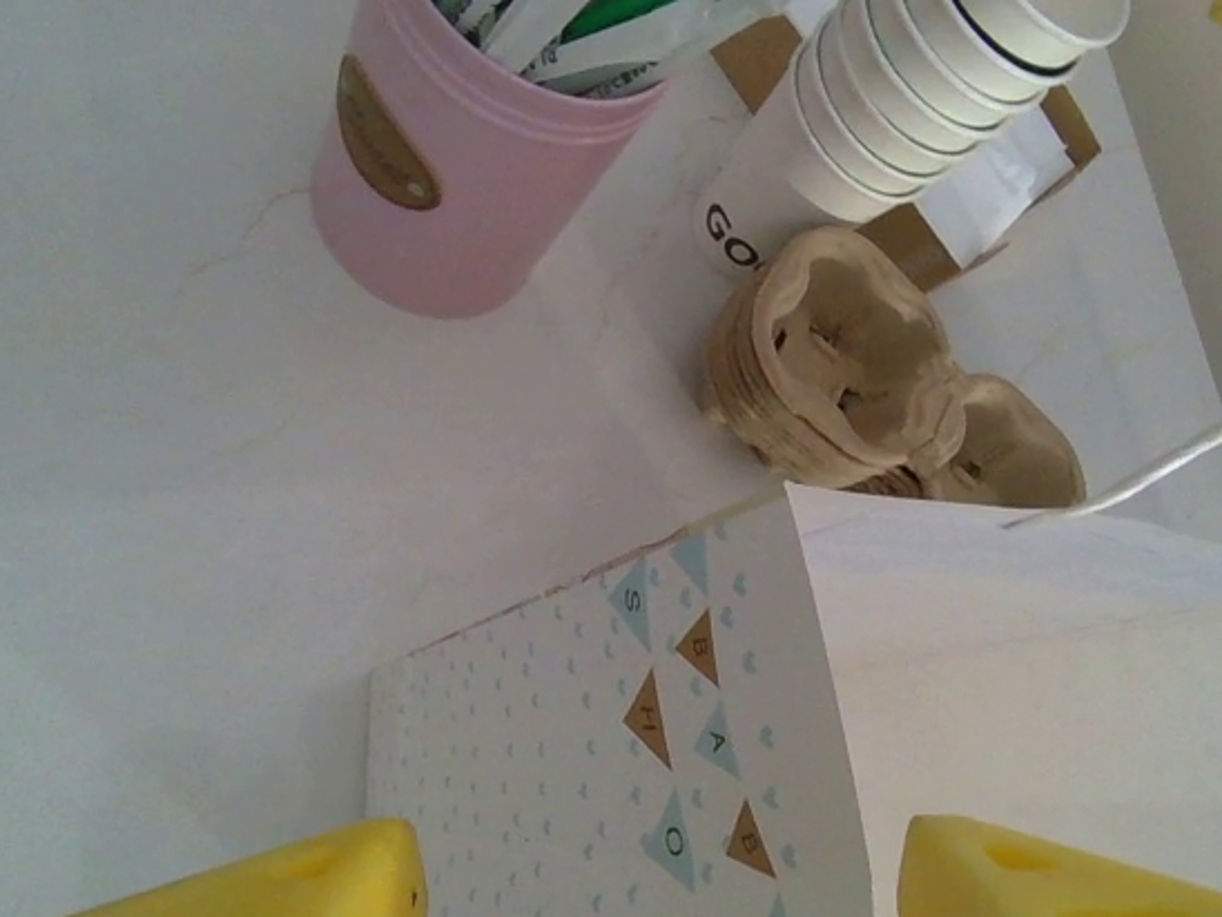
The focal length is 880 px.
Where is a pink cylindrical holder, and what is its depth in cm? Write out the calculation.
Location: (456, 166)
Edge pixels: (331, 122), (571, 212)
Size in pixels = sqrt((571 - 331)**2 + (212 - 122)**2) = 256 px
True size ~ 9.4 cm
Distance = focal length * true size / size in pixels = 880 * 9.4 / 256 = 32.3 cm
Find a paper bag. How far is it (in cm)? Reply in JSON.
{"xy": [663, 770], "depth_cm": 15.4}
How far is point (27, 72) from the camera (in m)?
0.338
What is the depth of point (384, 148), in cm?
30.6
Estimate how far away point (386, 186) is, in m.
0.320
